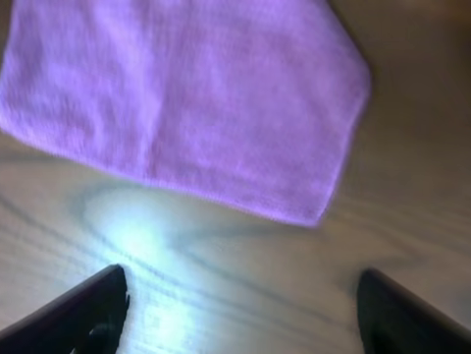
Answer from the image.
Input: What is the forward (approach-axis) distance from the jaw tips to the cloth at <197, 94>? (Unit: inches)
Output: Around 6.9 inches forward.
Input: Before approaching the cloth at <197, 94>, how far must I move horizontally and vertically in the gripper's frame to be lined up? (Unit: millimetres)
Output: It's 33 millimetres to the left and 26 millimetres up.
